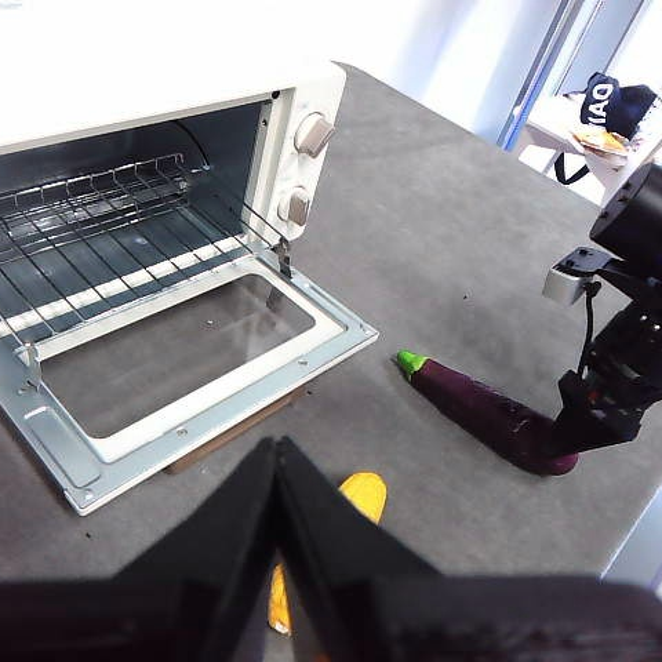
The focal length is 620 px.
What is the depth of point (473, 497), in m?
0.502
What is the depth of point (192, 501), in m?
0.455
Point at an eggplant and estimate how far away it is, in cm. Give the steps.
Pixel: (510, 428)
Opposite edges: (472, 435), (496, 391)
Span in the image = √((496 − 472)² + (435 − 391)²) = 50 px
Real span ≈ 4.3 cm
Distance from the camera = focal length × real span ÷ span in the image = 620 × 4.3 ÷ 50 = 53.3 cm
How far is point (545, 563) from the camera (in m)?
0.471
